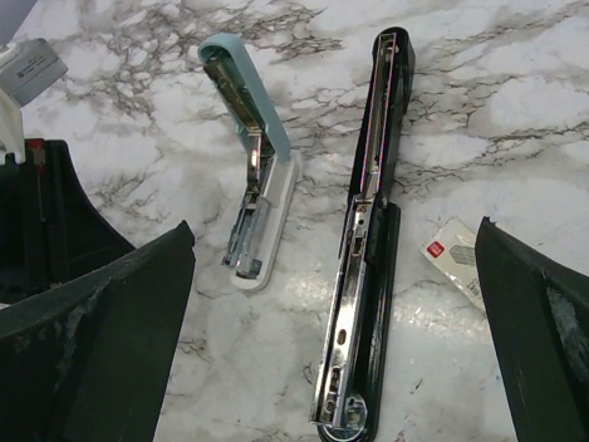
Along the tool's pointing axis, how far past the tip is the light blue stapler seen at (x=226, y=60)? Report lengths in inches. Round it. ~7 inches.
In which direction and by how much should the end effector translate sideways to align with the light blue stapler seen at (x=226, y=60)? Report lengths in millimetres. Left by 73 millimetres.
